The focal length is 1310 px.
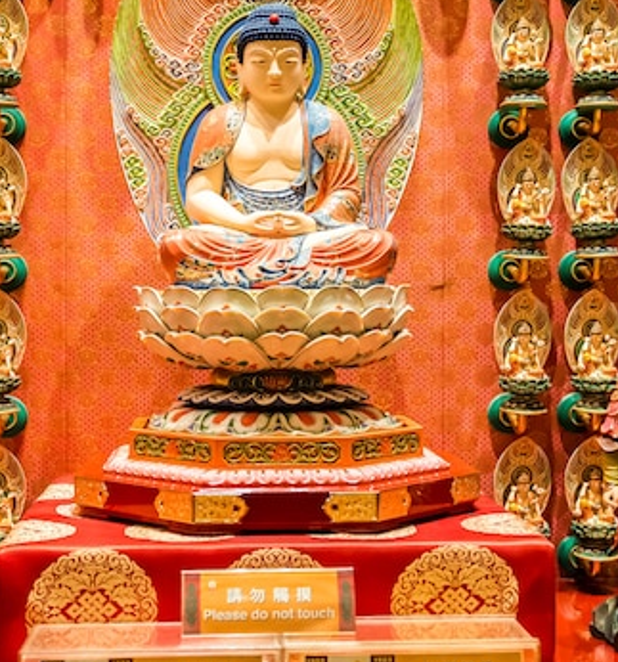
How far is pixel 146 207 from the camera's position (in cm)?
337

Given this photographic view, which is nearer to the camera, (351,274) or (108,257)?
(351,274)

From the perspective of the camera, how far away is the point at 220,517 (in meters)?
2.77

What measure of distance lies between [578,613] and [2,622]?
147 cm

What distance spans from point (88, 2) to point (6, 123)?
1.43ft

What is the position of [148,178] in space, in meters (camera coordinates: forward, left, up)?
(3.38, 0.42, 0.40)

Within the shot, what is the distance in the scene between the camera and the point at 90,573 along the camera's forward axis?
265cm

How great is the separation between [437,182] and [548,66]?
455 mm

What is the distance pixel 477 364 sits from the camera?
373 centimetres

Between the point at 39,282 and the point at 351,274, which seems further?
the point at 39,282

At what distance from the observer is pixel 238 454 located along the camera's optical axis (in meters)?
2.91

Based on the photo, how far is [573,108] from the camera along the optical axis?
145 inches

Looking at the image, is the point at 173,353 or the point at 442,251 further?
the point at 442,251

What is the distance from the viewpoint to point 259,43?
3200mm

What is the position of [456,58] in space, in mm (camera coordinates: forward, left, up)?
(3716, -417, 772)

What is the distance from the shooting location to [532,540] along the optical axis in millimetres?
2773

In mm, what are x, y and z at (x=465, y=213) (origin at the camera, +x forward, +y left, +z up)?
(3724, -444, 334)

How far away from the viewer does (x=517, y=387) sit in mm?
3555

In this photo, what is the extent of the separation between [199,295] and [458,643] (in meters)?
0.98

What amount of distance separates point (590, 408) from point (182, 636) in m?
1.52

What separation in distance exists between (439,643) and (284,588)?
1.02 feet
